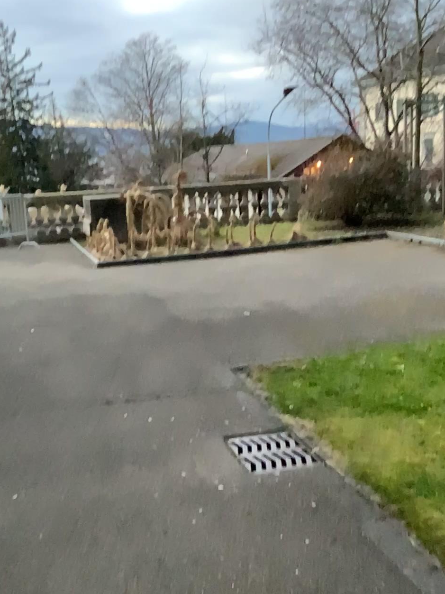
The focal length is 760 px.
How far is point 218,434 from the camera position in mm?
4275

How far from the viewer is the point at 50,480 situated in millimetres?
3694

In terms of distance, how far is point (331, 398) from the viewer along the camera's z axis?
475cm

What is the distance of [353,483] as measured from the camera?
353cm

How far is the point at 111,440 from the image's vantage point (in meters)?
4.21

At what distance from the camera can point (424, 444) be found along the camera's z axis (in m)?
3.87

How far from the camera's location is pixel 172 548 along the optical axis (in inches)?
118

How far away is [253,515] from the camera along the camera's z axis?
324 centimetres

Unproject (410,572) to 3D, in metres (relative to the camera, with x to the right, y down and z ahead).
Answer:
(0.68, 1.01, 2.72)

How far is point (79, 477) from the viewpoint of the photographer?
12.2ft
